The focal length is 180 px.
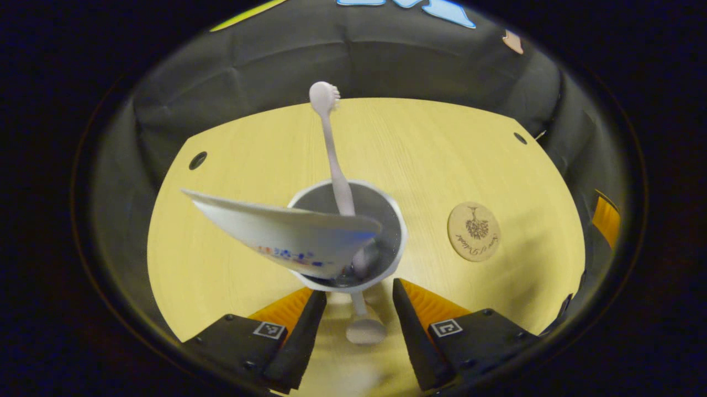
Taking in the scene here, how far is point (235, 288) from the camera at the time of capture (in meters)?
0.159

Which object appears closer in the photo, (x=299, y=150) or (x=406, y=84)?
(x=299, y=150)

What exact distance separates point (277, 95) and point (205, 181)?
14.71 inches

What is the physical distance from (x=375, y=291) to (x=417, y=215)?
0.116 m

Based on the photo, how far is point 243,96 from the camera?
1.245ft

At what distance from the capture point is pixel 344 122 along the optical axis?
0.303 m

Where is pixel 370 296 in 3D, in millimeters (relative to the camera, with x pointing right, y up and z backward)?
(18, -116, -165)

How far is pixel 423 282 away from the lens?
0.559 feet

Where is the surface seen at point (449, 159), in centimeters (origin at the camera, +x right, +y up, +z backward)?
(15.9, 8.0, -25.5)

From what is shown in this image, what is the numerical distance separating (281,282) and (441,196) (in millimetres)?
235

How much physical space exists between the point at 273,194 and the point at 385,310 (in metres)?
0.217

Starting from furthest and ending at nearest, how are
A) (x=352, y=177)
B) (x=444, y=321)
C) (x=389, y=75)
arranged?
(x=389, y=75) > (x=352, y=177) > (x=444, y=321)

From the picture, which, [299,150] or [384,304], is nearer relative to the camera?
[384,304]

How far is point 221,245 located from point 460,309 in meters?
0.272

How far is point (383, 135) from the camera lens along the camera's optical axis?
0.282 metres

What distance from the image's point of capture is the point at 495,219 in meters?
0.199

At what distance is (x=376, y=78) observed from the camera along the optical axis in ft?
1.308

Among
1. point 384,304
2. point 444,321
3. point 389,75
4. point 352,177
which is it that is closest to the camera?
point 444,321

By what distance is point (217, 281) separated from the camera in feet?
0.527

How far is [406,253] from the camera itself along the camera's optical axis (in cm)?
18.8

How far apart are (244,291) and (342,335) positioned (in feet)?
0.419

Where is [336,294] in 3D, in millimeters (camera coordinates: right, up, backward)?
(-18, -112, -164)
